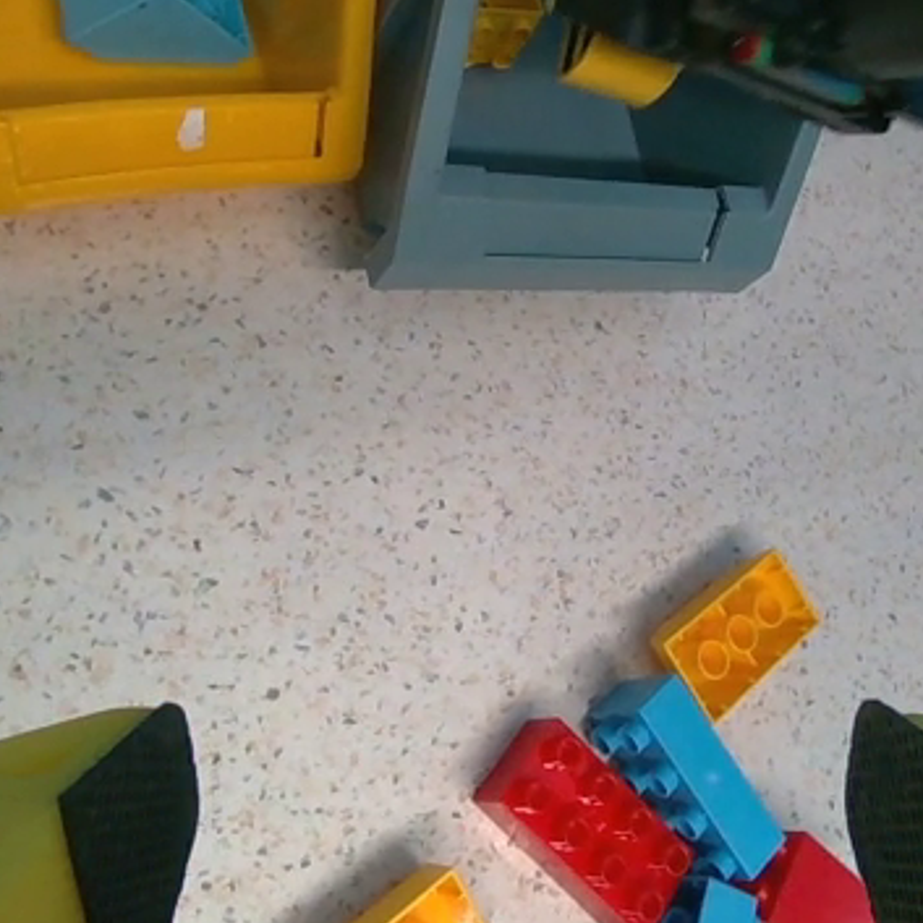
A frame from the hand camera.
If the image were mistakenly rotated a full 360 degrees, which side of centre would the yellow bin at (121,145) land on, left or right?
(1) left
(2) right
1
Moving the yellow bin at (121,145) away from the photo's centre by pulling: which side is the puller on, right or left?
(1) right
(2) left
2
